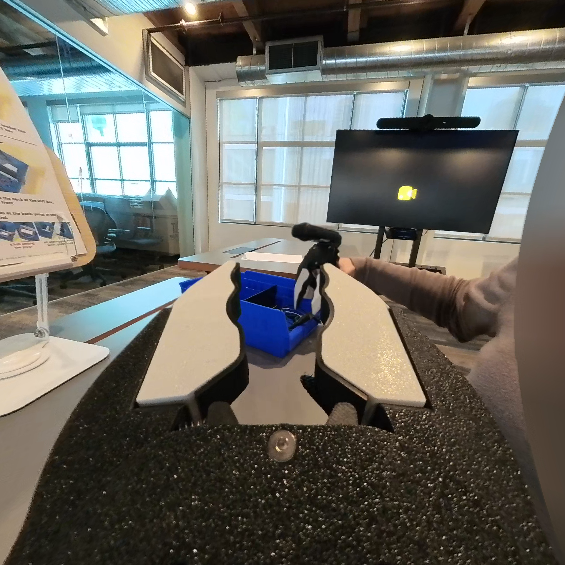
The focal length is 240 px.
Would you say the surface at (410,8) is behind the surface at (448,277), depth-wise, from the camera's view? Return a boolean.
True
How far does the surface at (255,13) lie from the point of view of this shot in metres?
2.71 meters
Need depth of the surface at (483,47) from the camera. [metres]
2.58 meters
Guess how far the surface at (437,350) is from the lens. [metres]
0.07 meters
Give the depth of the surface at (138,248) relative to the camera. [metres]
3.40 meters
I want to know how far the surface at (406,396) is from the camera. [metres]
0.06 meters
Distance between the surface at (483,47) and the surface at (410,8) please
[metres]
0.97 meters
